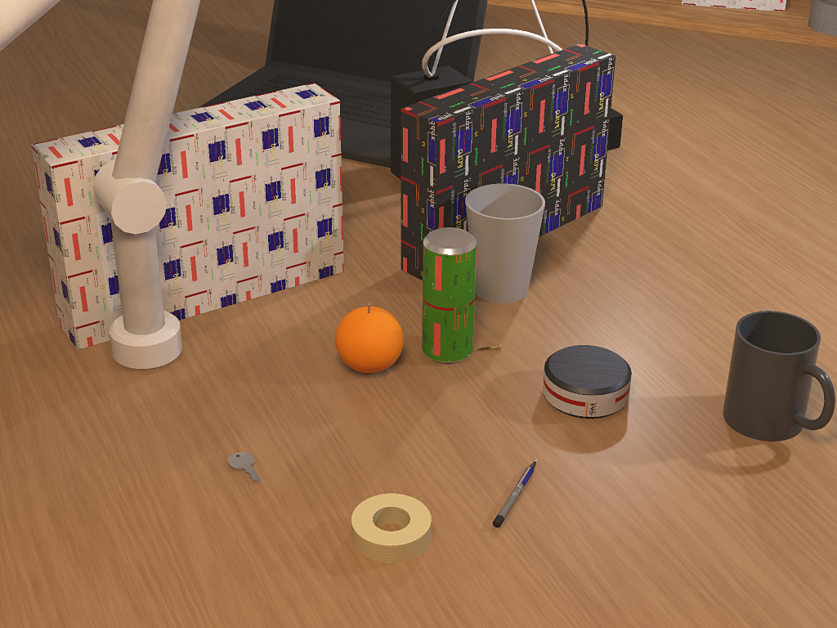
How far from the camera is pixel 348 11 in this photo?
6.508 feet

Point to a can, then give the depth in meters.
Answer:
(587,381), 1.281 meters

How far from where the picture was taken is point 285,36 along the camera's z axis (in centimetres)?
203.0

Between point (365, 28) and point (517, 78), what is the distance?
532 mm

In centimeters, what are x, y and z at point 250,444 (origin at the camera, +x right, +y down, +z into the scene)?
(-15.7, 12.2, 125.0)

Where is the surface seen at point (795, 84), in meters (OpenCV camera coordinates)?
(0.574, -0.349, 2.031)

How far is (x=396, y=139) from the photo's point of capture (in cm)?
171.2

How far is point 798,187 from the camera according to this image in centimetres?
172.6

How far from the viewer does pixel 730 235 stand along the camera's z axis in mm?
1613

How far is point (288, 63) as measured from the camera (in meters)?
2.034

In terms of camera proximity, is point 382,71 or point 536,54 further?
point 536,54

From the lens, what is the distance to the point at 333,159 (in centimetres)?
144.8

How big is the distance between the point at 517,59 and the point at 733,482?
42.14 inches

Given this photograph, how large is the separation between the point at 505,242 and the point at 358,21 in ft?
2.253

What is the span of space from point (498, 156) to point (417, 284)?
0.554 ft

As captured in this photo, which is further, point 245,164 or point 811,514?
point 245,164

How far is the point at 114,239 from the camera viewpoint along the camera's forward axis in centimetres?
129.8

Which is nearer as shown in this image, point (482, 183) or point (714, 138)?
point (482, 183)
